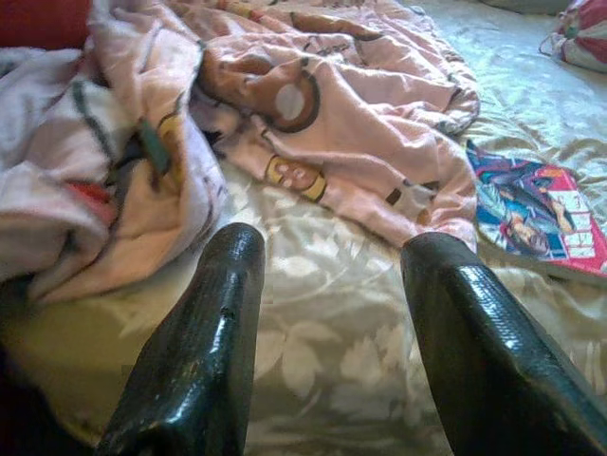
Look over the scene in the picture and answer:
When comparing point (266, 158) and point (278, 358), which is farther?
point (266, 158)

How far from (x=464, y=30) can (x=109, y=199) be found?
42.75 inches

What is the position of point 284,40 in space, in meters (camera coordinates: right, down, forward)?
(-0.039, -0.320, 0.642)

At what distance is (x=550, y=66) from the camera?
0.913m

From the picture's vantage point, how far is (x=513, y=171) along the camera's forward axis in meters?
0.503

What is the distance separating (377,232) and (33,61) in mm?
394

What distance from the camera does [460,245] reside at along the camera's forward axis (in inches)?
3.64

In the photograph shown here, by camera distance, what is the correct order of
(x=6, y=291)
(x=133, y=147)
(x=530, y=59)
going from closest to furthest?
(x=6, y=291), (x=133, y=147), (x=530, y=59)

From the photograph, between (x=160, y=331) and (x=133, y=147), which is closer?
(x=160, y=331)

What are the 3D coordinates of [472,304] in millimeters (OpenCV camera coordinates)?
(29, 13, 67)

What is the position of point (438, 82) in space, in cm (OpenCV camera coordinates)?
(21.5, -24.1, 62.2)

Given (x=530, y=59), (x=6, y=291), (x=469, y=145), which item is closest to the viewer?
(x=6, y=291)

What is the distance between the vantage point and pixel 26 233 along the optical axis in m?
0.250

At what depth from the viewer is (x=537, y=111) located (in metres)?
0.702

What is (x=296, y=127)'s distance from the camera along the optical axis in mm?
467

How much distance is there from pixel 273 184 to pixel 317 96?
0.428 feet

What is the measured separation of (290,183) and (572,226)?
0.320 meters

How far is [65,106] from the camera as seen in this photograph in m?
0.323

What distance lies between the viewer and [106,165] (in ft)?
1.028

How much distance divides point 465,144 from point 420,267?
1.594ft

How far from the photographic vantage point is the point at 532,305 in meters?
0.354

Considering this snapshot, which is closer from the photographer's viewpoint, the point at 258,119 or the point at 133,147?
the point at 133,147

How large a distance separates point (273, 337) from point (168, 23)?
362 mm
